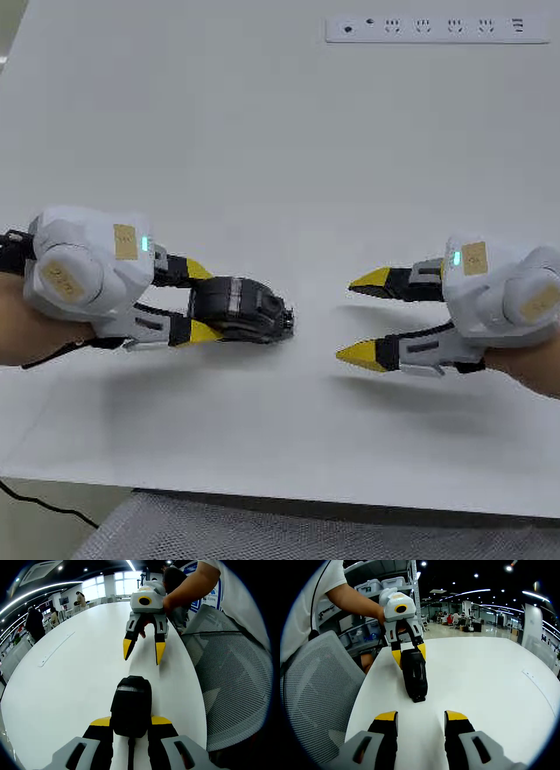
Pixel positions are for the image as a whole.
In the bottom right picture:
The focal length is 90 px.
The z-distance from the camera to the tape measure at (415, 674) is 16.5 cm.
The estimated depth of point (499, 683) from the camera is 18.6 cm.
From where the picture was taken, point (353, 629) is about 94.7 cm away.
Of the pair point (468, 642) and point (422, 737), the one farther out is point (468, 642).
